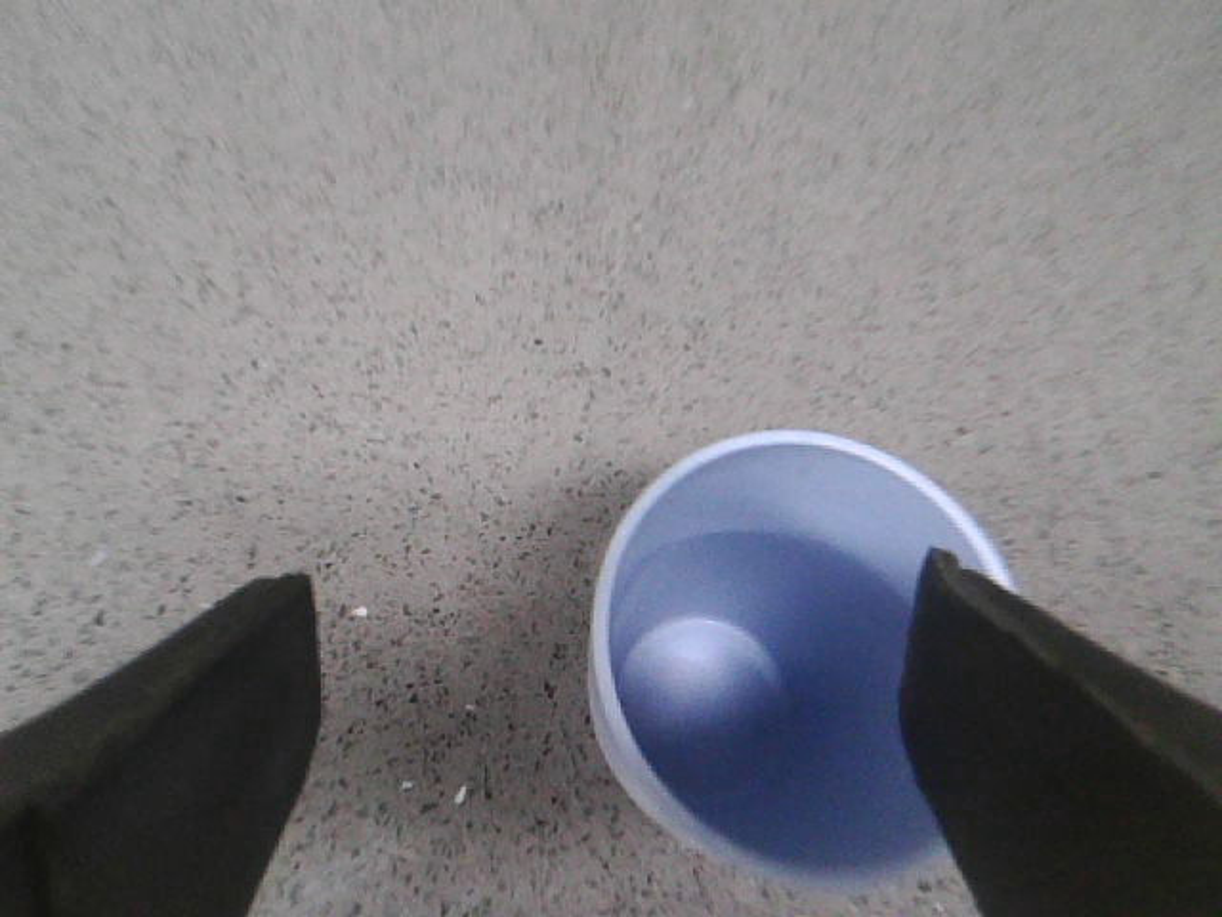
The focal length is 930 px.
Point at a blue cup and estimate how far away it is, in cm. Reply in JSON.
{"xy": [757, 581], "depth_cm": 24.7}
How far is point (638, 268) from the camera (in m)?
0.32
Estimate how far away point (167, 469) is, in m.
0.27
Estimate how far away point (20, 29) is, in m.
0.34
